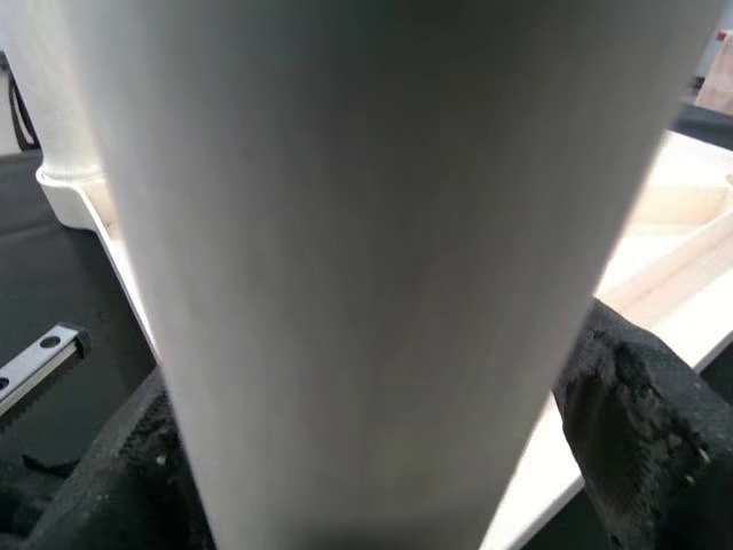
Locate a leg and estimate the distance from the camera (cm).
(378, 253), 4.4 cm
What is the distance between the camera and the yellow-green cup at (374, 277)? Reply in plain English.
No yellow-green cup in view, so I can't say.
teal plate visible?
no
